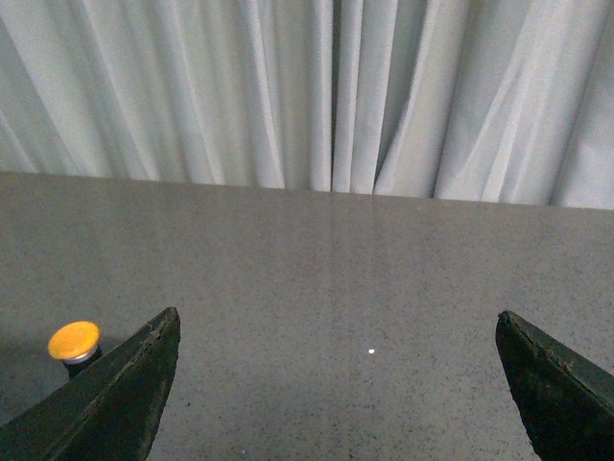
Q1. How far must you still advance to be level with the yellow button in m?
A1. 0.151 metres

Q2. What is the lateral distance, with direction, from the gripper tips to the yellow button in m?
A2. Left by 0.200 metres

